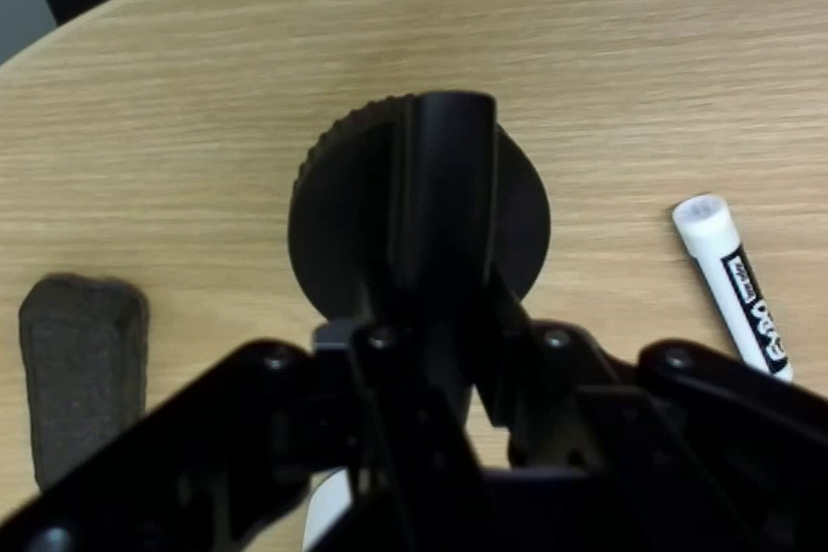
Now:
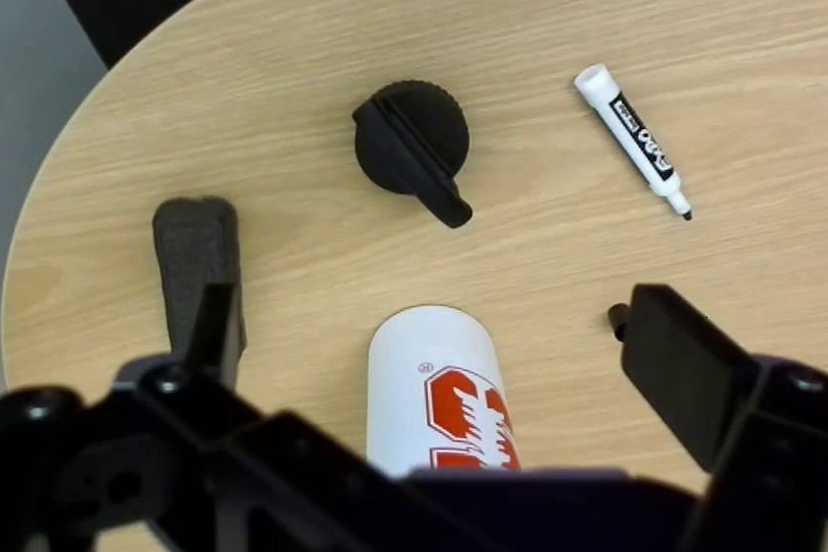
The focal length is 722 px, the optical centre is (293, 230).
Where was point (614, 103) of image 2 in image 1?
[729, 260]
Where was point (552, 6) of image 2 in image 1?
[665, 99]
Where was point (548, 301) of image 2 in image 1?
hidden
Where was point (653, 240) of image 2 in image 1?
hidden
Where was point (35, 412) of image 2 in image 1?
on the gripper
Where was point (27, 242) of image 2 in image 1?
out of view
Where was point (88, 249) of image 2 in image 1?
out of view
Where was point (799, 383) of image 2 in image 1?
on the gripper
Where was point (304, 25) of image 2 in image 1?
[282, 63]
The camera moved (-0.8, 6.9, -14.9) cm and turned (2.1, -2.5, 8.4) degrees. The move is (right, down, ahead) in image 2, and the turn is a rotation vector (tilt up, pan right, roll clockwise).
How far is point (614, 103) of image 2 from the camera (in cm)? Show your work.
Same point in image 1: (729, 260)
Lens distortion: small
Without the rotation = (729, 260) rotated by (-2.1, 2.5, -8.4) degrees = (775, 219)
Shift in x = 775 − 614 = 161 px
Pixels from centre = 775 − 293 = 482 px
Depth = (focal length × move right − pixels from centre × move ahead) / shift = (722 × (-0.8) − 482 × (-14.9)) / 161 = (-577.6 − (-7181.8)) / 161 = 6604.2 / 161 = 41.0 cm
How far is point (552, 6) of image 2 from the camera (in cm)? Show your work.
Same point in image 1: (665, 99)
Lens distortion: small
Without the rotation = (665, 99) rotated by (-2.1, 2.5, -8.4) degrees = (681, 67)
Shift in x = 681 − 552 = 129 px
Pixels from centre = 681 − 293 = 388 px
Depth = (focal length × move right − pixels from centre × move ahead) / shift = (722 × (-0.8) − 388 × (-14.9)) / 129 = (-577.6 − (-5781.2)) / 129 = 5203.6 / 129 = 40.3 cm
